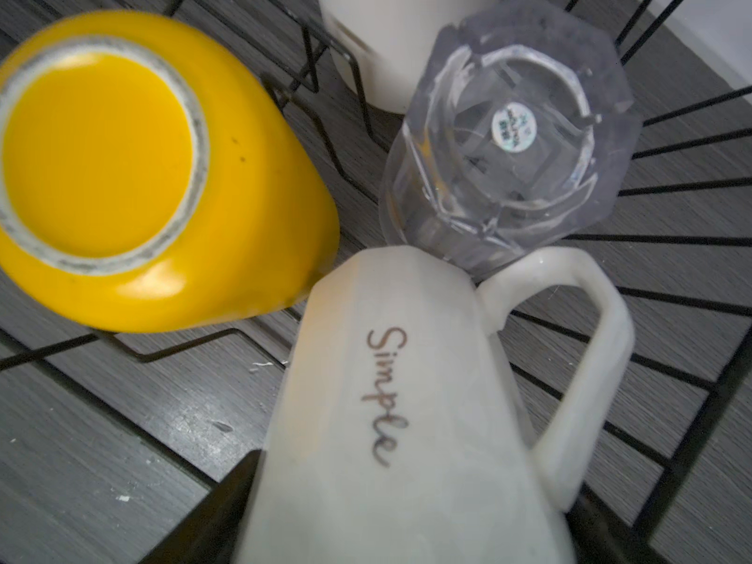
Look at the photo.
Measuring each object's horizontal distance from the right edge of the image, which is closer, the yellow mug seen at [114, 166] or the cream faceted mug seen at [398, 416]?
the cream faceted mug
If the image is rotated 180 degrees, which side of the yellow mug seen at [114, 166] does the cream faceted mug seen at [398, 416] end up on: left or right?
left
